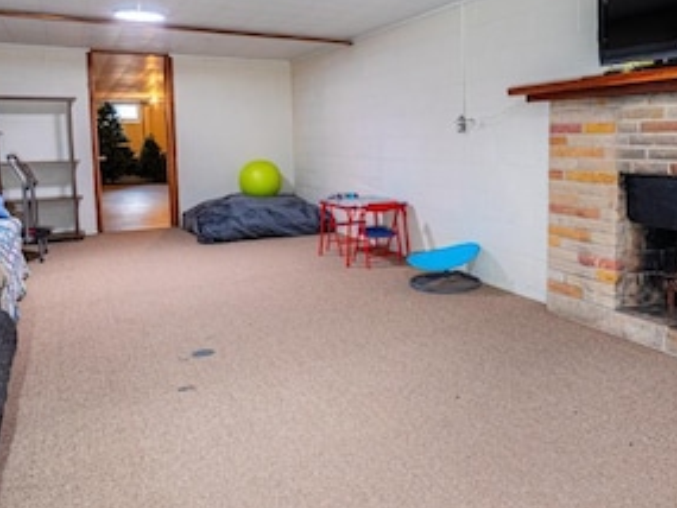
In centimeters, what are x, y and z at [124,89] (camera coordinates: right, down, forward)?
(-402, -327, 1221)

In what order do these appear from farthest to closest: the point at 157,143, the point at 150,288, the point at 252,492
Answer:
the point at 157,143
the point at 150,288
the point at 252,492

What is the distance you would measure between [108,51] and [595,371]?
6.39 meters

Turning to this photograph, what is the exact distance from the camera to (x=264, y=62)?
25.8ft

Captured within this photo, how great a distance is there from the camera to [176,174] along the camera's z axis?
305 inches

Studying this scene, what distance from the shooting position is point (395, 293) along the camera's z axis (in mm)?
4288

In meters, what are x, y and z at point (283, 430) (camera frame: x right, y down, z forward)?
(-0.18, 0.66, 2.42)

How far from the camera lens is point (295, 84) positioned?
7.87 meters

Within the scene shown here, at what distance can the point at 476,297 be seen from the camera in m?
4.10

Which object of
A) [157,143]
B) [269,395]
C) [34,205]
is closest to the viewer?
[269,395]

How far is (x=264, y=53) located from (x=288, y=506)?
20.4ft

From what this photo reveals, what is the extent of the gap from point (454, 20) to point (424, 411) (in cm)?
329

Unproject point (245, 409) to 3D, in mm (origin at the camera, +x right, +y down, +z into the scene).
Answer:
(-349, 625, 2624)

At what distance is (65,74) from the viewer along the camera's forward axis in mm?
7014

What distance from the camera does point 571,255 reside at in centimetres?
347

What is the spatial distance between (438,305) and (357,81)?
3.19 m

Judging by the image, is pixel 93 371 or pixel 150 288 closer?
pixel 93 371

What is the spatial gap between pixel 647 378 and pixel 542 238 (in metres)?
1.39

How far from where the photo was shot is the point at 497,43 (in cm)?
408

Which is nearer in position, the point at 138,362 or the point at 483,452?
the point at 483,452

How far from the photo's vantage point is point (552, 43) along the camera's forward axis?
3594 millimetres

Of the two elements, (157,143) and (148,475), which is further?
(157,143)

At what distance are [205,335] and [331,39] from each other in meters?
3.81
